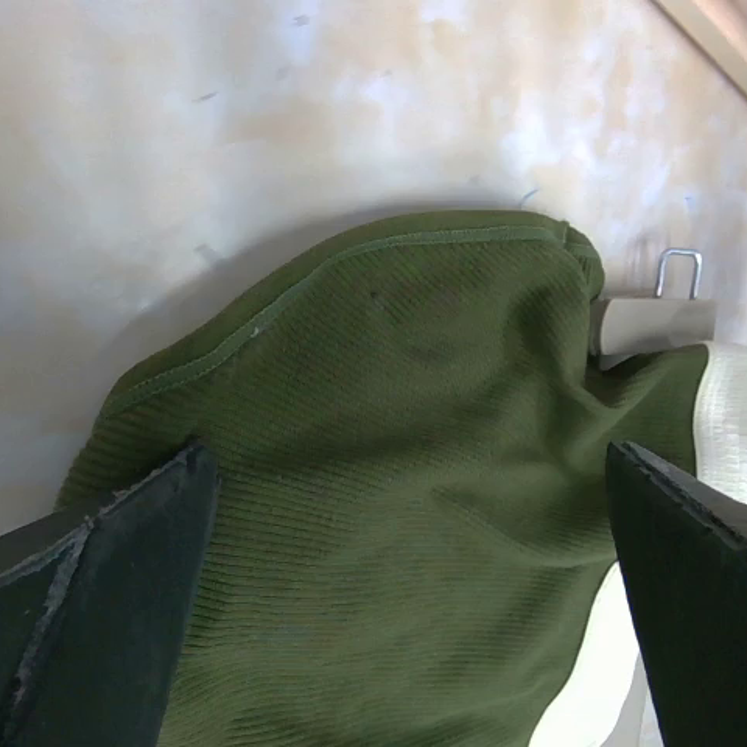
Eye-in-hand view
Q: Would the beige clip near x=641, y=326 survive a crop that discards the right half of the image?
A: No.
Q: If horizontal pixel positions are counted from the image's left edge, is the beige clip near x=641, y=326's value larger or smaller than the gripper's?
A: Larger.
